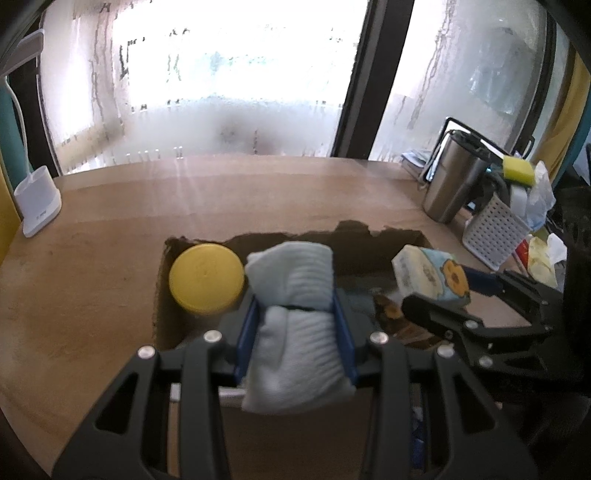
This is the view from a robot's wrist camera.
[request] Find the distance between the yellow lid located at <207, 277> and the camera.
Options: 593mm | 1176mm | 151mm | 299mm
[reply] 151mm
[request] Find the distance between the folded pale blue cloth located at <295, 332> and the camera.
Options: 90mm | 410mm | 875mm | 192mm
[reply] 90mm
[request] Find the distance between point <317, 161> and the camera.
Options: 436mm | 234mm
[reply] 436mm
